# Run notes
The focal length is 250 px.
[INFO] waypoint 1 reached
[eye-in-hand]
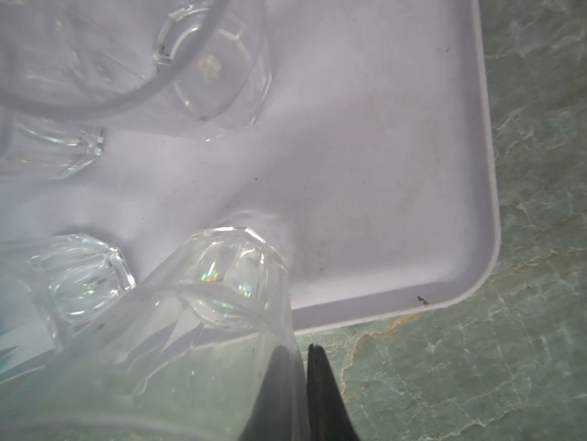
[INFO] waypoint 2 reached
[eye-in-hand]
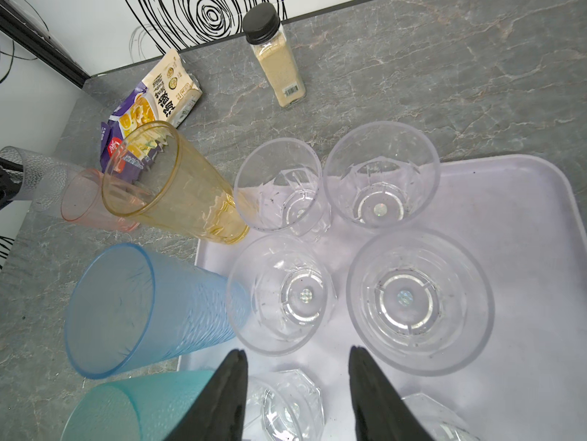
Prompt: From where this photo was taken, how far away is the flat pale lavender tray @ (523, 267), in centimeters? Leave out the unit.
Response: 20.9

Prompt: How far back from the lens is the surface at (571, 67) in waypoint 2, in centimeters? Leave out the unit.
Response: 24.4

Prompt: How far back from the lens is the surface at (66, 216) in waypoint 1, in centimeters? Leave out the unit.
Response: 15.0

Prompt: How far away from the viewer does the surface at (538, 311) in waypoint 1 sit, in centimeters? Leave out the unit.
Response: 14.9

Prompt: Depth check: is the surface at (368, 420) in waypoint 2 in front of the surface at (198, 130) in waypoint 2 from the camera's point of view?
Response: Yes

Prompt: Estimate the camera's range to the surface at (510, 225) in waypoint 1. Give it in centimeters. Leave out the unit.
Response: 14.2

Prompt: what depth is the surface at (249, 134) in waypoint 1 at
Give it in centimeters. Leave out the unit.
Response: 13.9

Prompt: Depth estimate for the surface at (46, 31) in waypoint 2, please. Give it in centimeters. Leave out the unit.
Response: 57.0

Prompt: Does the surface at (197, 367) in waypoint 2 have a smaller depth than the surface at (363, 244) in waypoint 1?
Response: No

